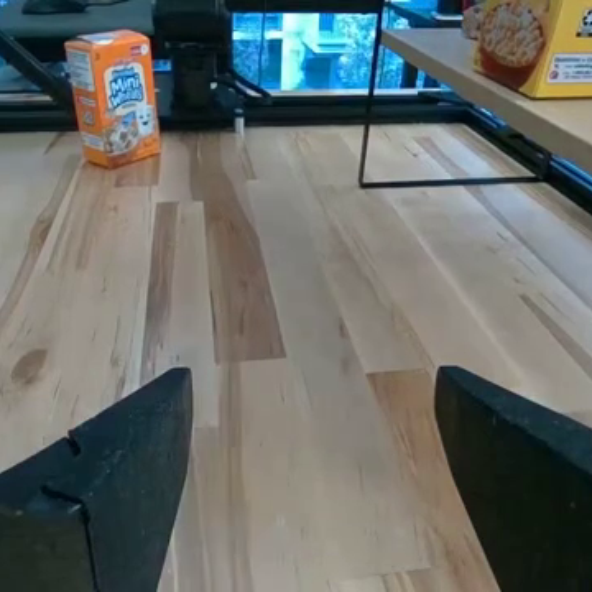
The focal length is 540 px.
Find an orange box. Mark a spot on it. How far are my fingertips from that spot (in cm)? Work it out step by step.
Where the fingertips would meet: at (320, 387), depth ≈ 10.9 cm
Orange box: at (107, 56), depth ≈ 51.5 cm
Forward = object depth − fingertip depth = 51.5 − 10.9 = 40.6 cm
Right of the fingertips ≈ -16.8 cm
Down from the fingertips ≈ -25.1 cm
Distance = √(forward² + right² + down²) = √(40.6² + (-16.8)² + (-25.1)²) = 50.6 cm
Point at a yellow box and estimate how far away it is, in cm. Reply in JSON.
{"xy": [550, 46], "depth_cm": 25.9}
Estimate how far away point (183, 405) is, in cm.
9.5
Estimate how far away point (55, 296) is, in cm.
37.6
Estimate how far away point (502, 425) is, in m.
0.08
